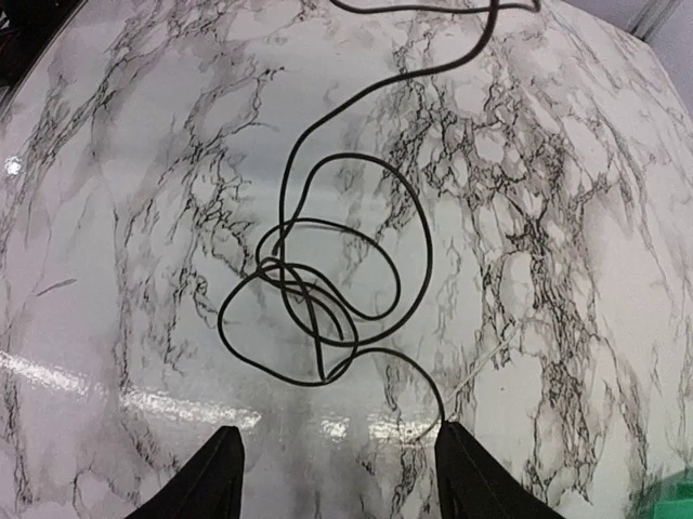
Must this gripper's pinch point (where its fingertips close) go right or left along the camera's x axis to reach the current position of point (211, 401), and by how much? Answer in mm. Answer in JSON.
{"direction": "left", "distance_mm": 57}

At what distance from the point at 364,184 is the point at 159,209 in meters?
0.111

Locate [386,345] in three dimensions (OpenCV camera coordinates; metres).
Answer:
(0.023, 0.041, 0.170)

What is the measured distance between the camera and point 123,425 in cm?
14.2

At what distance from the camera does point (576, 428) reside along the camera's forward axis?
16.2 centimetres

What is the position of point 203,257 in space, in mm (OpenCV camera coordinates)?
(-66, 0, 176)

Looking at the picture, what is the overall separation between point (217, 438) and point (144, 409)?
8.9cm

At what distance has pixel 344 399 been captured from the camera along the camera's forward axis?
0.159 metres

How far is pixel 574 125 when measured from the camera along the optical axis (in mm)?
243

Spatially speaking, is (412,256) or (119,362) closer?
(119,362)

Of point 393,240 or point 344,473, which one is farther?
point 393,240

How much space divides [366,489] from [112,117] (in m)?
0.259

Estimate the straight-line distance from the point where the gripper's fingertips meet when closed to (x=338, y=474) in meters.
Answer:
0.069

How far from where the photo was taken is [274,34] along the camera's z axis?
242mm

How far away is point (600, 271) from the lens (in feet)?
0.649

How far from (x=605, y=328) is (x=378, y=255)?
15.0cm

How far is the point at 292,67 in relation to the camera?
0.749 feet

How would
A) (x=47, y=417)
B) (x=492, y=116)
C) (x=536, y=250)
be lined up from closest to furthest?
(x=47, y=417) → (x=536, y=250) → (x=492, y=116)

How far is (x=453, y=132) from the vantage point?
22.2cm

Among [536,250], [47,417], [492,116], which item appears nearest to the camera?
[47,417]

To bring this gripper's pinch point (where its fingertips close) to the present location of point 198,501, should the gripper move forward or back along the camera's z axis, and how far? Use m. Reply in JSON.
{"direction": "back", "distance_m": 0.031}

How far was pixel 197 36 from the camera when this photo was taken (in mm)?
236

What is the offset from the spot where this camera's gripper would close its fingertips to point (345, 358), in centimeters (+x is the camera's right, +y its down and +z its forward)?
(0.3, -0.6, 7.3)

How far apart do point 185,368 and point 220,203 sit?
85mm

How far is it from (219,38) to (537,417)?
1.050 feet

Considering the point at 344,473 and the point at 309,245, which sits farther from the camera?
the point at 309,245

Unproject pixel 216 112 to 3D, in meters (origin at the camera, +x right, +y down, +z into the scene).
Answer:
(-0.074, -0.088, 0.209)
